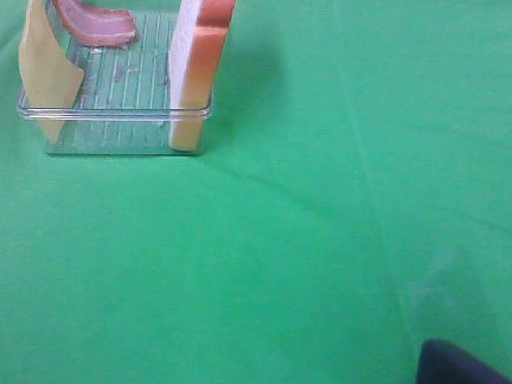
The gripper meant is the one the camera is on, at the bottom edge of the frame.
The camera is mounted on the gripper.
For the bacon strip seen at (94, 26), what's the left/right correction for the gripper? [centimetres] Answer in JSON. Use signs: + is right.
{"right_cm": -8.6}
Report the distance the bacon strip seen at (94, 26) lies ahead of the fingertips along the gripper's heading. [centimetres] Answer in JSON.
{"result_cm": 43.4}
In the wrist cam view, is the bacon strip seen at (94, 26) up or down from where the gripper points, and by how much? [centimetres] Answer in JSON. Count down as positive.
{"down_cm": -4.9}
